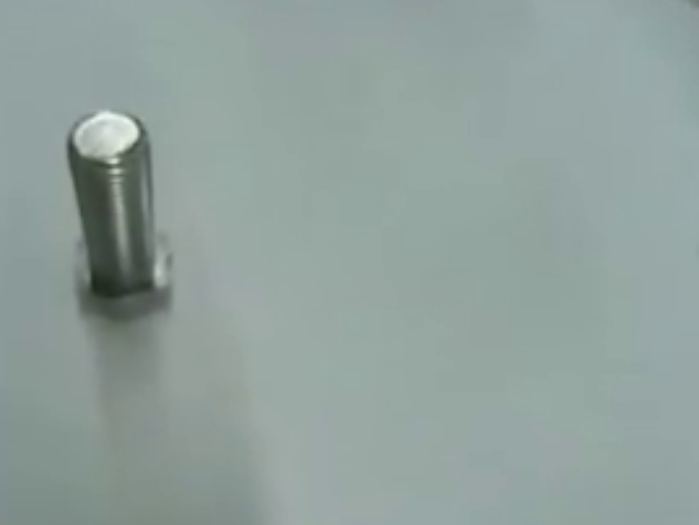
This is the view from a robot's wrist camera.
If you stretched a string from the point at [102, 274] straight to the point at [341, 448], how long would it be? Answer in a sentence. The real-world distance between the point at [102, 274] and the point at [341, 448] is approximately 8.9 centimetres.
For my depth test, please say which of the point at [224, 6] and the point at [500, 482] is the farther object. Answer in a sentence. Comparing the point at [500, 482] and the point at [224, 6], the more distant object is the point at [224, 6].
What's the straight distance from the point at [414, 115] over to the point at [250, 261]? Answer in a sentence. The point at [250, 261] lies at a distance from the point at [414, 115] of about 11.7 centimetres.
